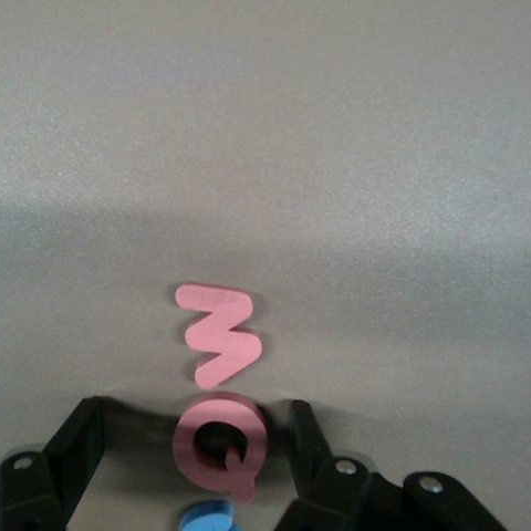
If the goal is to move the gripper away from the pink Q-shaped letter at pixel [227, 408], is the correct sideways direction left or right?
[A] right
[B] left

B

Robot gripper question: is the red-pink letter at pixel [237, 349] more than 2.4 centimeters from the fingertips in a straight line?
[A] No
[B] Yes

B

